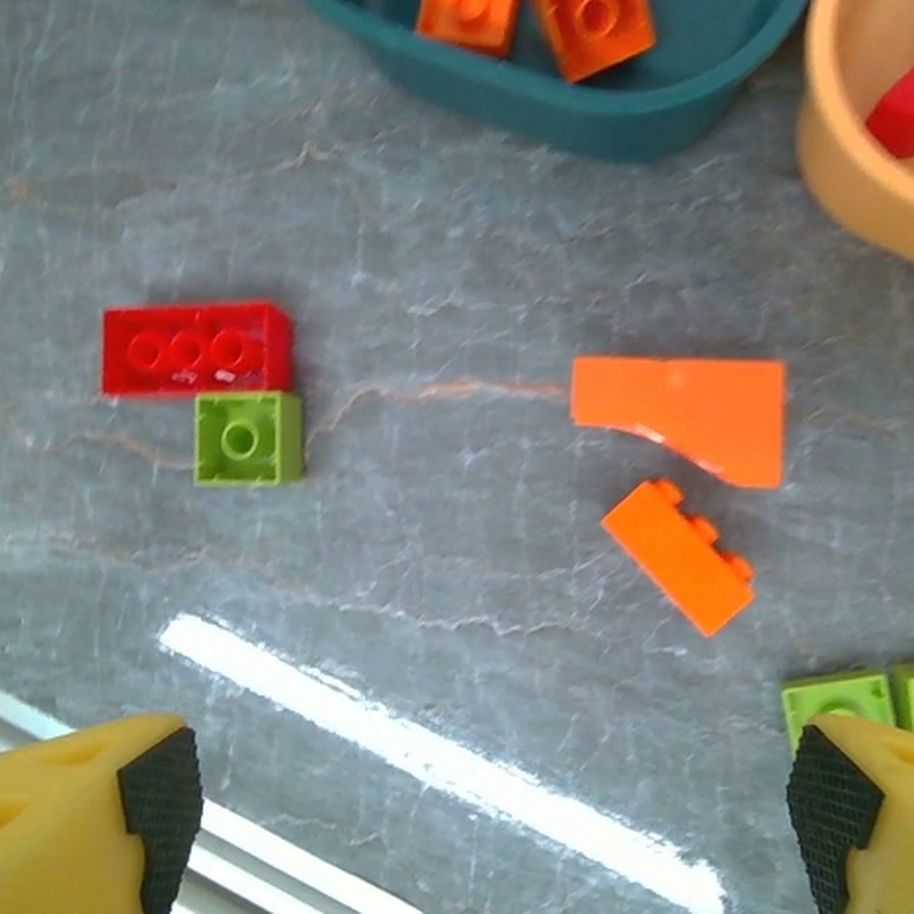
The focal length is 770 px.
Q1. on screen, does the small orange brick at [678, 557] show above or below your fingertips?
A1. In the image, the small orange brick at [678, 557] is above the fingertips.

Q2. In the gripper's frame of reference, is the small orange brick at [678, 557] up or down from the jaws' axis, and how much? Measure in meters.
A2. It's 0.05 meters down.

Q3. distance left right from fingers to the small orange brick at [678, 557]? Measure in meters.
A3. Approximately 0.06 meters right.

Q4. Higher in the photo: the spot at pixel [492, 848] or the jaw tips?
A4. In the photo, the jaw tips appear higher than the spot at pixel [492, 848].

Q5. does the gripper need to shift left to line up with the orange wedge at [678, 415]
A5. No

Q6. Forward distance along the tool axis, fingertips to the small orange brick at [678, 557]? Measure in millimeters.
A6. 127 millimeters forward.

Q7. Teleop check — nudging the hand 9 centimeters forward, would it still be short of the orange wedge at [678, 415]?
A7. Yes

